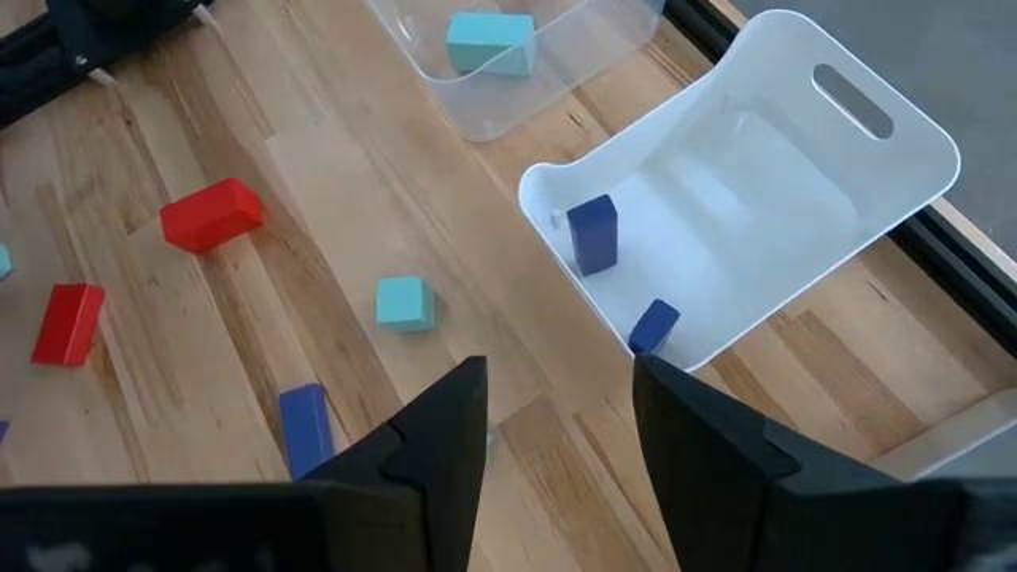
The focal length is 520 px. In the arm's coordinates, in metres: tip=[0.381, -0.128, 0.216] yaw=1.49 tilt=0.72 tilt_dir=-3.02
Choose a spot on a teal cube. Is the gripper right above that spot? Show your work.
Teal cube: pixel (404, 302)
Where the gripper would land: (598, 438)
Gap right in the image ≈ -0.118 m
Gap up in the image ≈ 0.082 m
Image right, in the arm's axes = (cos(yaw), sin(yaw)) = (cos(1.49), sin(1.49)) = (0.081, 0.997)
Image up, in the arm's axes = (-sin(yaw), cos(yaw)) = (-0.997, 0.081)
Move = gap right × image right + gap up × image up = -0.118 × (0.081, 0.997) + 0.082 × (-0.997, 0.081) = (-0.091, -0.111) m
Goal = tip + move = (0.381, -0.128) + (-0.091, -0.111) = (0.290, -0.239) m
Length of the move = √((-0.091)² + (-0.111)²) = 0.144 m
Lined up (within 0.02 m)? 0.144 ≥ 0.02, so no
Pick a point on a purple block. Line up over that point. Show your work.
Purple block: pixel (595, 215)
Where the gripper would land: (598, 438)
Gap right in the image ≈ 0.005 m
Gap up in the image ≈ 0.109 m
Image right, in the arm's axes = (cos(yaw), sin(yaw)) = (cos(1.49), sin(1.49)) = (0.081, 0.997)
Image up, in the arm's axes = (-sin(yaw), cos(yaw)) = (-0.997, 0.081)
Move = gap right × image right + gap up × image up = 0.005 × (0.081, 0.997) + 0.109 × (-0.997, 0.081) = (-0.108, 0.014) m
Goal = tip + move = (0.381, -0.128) + (-0.108, 0.014) = (0.273, -0.114) m
Length of the move = √((-0.108)² + 0.014²) = 0.109 m
Lined up to begin with (within 0.02 m)? 0.109 ≥ 0.02, so no
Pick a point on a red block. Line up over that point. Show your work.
Red block: pixel (216, 213)
Where the gripper would land: (598, 438)
Gap right in the image ≈ -0.265 m
Gap up in the image ≈ 0.156 m
Image right, in the arm's axes = (cos(yaw), sin(yaw)) = (cos(1.49), sin(1.49)) = (0.081, 0.997)
Image up, in the arm's axes = (-sin(yaw), cos(yaw)) = (-0.997, 0.081)
Move = gap right × image right + gap up × image up = -0.265 × (0.081, 0.997) + 0.156 × (-0.997, 0.081) = (-0.177, -0.252) m
Goal = tip + move = (0.381, -0.128) + (-0.177, -0.252) = (0.204, -0.380) m
Length of the move = √((-0.177)² + (-0.252)²) = 0.308 m
Lined up to begin with (within 0.02 m)? 0.308 ≥ 0.02, so no
